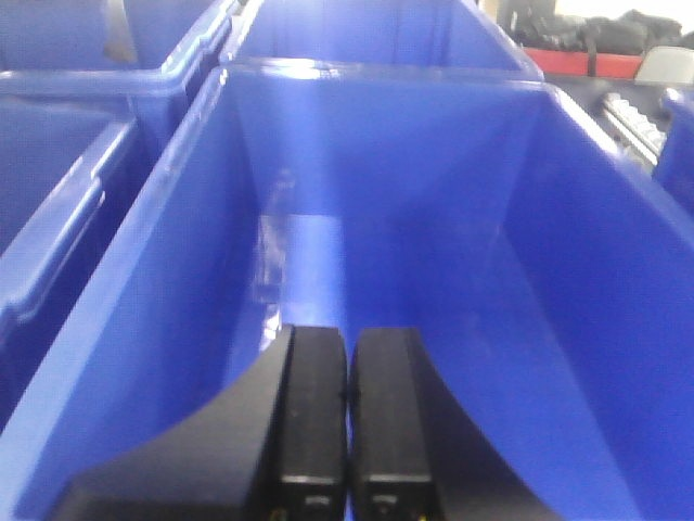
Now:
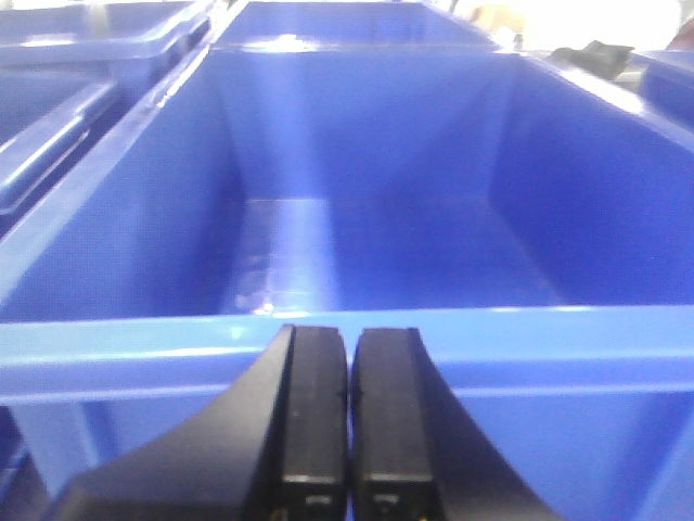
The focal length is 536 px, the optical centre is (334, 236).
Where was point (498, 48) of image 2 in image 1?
[525, 77]
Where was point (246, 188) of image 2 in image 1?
[260, 203]
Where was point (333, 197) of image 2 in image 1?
[346, 215]
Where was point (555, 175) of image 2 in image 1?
[569, 233]
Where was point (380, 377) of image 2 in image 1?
on the gripper
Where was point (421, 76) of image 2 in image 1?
[443, 107]
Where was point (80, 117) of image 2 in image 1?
[100, 179]
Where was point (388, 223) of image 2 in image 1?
[399, 252]
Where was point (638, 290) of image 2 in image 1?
[637, 381]
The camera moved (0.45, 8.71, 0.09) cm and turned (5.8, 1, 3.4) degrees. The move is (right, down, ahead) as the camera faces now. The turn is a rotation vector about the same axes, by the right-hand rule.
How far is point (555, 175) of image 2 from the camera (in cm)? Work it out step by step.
Match in image 1: (569, 233)
Lens distortion: small
Corrected for the turn = (569, 233) rotated by (-5.8, -1, -3.4) degrees = (560, 274)
Parallax in y = 274 - 175 = 99 px
Pixels from centre = 274 - 236 = 38 px
Depth = (focal length * move down - pixels from centre * move ahead) / parallax = (536 * 8.71 - 38 * 0.09) / 99 = (4668.56 - 3.42) / 99 = 4665.14 / 99 = 47.1 cm
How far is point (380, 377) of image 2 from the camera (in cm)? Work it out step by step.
Match in image 1: it moves with the camera, so can't triangulate
Depth: about 9.4 cm
